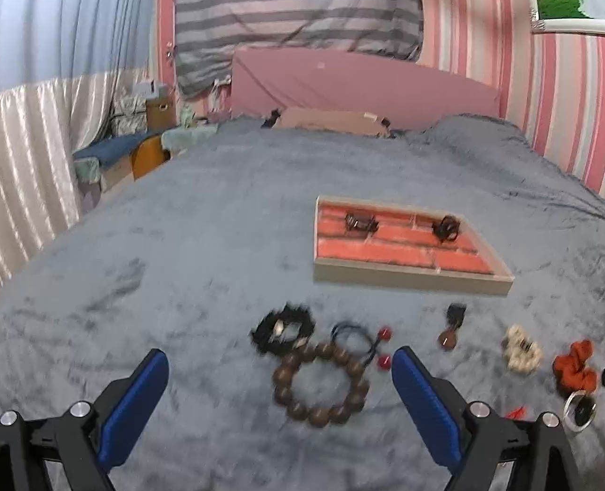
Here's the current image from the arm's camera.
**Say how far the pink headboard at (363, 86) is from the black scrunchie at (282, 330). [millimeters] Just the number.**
1940

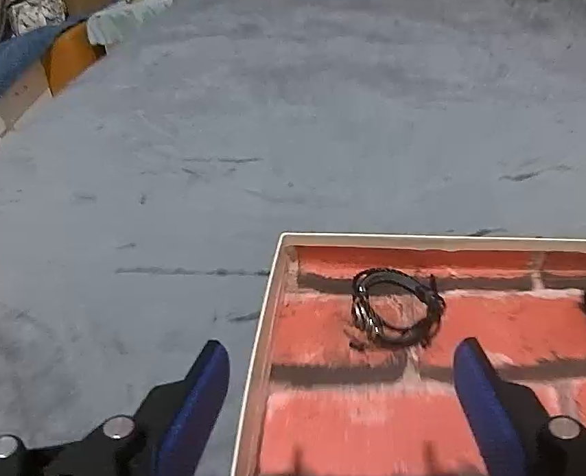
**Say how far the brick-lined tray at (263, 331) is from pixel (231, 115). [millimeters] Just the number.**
365

